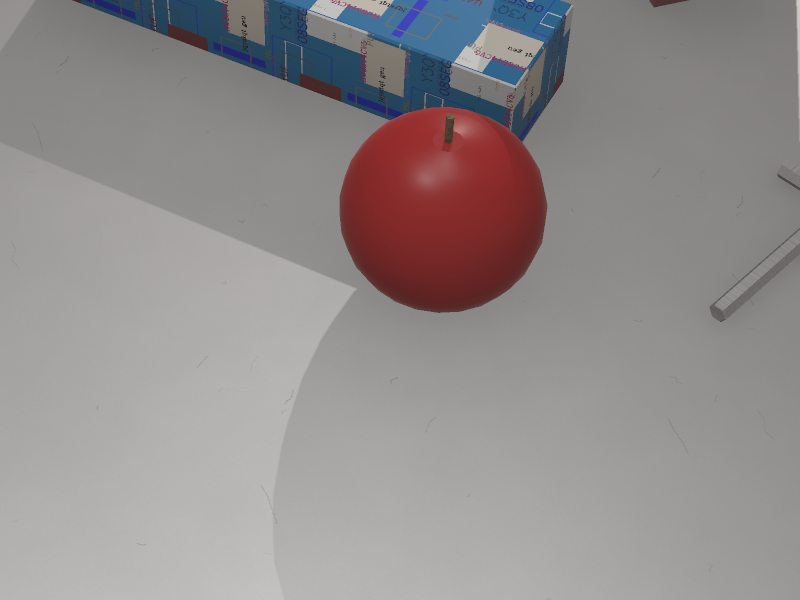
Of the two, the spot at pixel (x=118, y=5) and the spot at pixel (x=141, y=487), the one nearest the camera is the spot at pixel (x=141, y=487).
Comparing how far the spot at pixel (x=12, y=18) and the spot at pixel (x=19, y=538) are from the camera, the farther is the spot at pixel (x=12, y=18).
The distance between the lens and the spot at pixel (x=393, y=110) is 60.6 cm.
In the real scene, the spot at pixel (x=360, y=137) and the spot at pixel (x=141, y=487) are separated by 16.1 cm, point to point.
